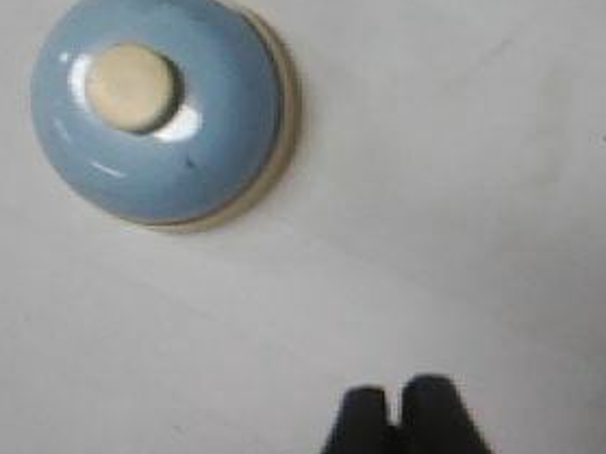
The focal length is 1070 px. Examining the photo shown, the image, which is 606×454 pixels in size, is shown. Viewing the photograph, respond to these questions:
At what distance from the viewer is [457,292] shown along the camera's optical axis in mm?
273

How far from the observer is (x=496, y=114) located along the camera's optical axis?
10.67 inches

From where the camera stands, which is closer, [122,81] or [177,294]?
[122,81]

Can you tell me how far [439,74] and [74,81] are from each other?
3.57 inches

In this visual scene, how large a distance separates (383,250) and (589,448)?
7.2 centimetres

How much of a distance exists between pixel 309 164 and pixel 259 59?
0.033m

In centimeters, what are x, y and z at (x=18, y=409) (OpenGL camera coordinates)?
(-7.3, -4.7, -28.9)

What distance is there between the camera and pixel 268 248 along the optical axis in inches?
11.02

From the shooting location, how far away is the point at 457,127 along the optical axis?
0.272m

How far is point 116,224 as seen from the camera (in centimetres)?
28.5

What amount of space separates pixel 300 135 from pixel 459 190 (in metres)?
0.044

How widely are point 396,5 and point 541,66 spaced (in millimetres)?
41

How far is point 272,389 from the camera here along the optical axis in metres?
0.280

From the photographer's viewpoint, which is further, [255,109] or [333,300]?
[333,300]

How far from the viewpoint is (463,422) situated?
0.103 metres

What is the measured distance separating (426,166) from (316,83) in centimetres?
3.6

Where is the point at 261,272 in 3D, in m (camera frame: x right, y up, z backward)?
(-0.011, -0.012, -0.280)

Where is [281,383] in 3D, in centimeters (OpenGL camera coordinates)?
(-0.5, -4.0, -27.9)

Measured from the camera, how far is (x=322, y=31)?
0.278m

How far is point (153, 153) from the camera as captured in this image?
0.249m
